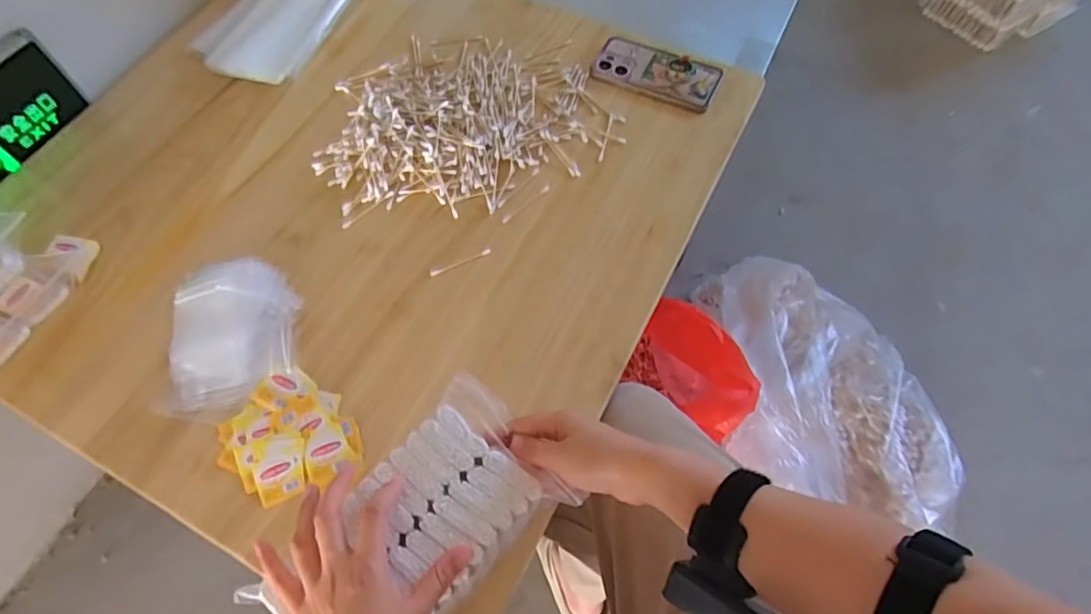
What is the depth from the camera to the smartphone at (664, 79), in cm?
76.8
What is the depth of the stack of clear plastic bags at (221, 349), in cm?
61.4
